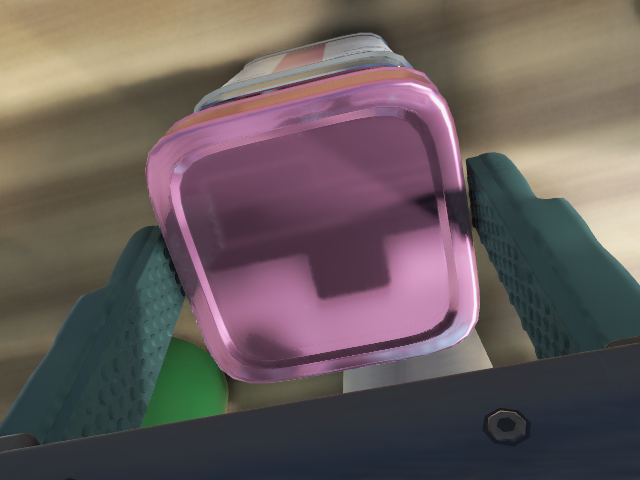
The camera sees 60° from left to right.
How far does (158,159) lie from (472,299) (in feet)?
0.28

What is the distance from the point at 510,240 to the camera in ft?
0.36

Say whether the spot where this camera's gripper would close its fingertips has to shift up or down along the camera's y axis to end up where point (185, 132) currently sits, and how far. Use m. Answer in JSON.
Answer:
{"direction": "up", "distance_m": 0.020}

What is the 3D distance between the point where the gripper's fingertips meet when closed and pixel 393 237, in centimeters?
2.4

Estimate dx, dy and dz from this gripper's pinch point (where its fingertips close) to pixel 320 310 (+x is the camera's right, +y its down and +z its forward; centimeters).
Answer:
(0.0, 2.4, -0.5)

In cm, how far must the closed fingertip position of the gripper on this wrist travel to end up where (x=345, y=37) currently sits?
13.2

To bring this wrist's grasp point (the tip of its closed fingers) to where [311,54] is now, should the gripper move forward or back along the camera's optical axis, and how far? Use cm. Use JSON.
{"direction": "forward", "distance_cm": 6.0}

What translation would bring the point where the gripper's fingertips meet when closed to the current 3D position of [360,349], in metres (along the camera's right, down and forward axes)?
(0.011, 0.035, 0.000)

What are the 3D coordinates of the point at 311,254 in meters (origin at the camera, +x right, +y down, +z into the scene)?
(-0.002, 0.004, 0.141)

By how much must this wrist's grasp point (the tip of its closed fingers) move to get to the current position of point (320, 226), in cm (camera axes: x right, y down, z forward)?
(0.0, 0.2, -1.5)

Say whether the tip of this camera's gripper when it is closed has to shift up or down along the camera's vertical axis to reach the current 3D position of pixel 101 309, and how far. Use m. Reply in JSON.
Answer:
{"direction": "down", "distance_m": 0.020}

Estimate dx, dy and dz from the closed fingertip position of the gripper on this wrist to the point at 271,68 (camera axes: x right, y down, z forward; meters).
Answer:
(-0.018, -0.057, 0.047)

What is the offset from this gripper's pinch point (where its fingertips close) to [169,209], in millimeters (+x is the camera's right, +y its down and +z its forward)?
(-37, -3, -17)

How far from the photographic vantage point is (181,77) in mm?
265

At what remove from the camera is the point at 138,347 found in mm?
120

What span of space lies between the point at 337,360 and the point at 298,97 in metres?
0.07

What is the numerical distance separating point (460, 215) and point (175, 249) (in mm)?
72

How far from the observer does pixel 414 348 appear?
15.1cm

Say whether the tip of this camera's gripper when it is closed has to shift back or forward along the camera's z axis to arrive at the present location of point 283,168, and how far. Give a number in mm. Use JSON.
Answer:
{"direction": "back", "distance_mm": 21}

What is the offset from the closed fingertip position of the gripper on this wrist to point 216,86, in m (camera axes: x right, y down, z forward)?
(-0.050, -0.069, 0.114)
